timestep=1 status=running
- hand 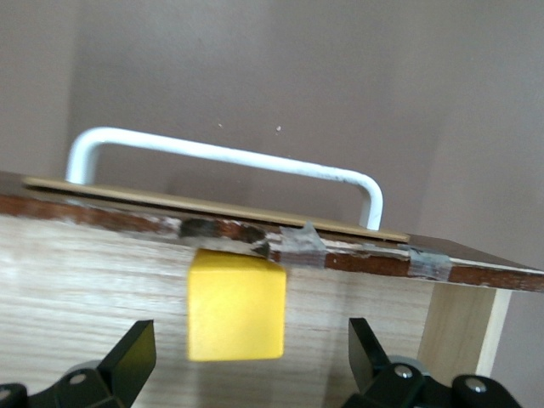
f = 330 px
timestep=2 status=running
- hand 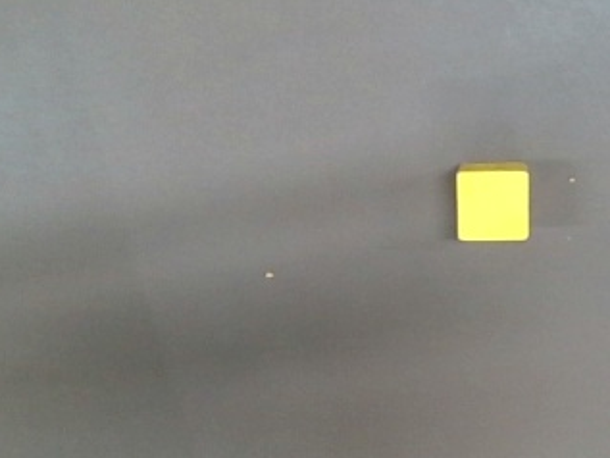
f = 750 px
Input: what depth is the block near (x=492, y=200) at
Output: About 50.7 cm.
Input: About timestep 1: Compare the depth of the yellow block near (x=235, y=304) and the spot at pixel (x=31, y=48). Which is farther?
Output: The spot at pixel (x=31, y=48).
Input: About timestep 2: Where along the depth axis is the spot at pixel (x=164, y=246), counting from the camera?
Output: About 63.0 cm.
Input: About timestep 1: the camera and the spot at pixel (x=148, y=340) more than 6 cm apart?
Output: Yes.
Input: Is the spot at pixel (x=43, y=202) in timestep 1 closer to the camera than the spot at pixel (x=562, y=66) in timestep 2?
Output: Yes.
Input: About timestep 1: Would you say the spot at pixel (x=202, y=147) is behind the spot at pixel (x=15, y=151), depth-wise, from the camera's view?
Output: No.
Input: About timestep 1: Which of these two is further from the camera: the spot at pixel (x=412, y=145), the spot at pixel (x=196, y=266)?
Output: The spot at pixel (x=412, y=145).
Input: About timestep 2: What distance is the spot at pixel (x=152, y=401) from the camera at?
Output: About 66.5 cm.
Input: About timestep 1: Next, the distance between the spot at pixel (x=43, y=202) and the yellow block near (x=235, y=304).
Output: About 9.1 cm.
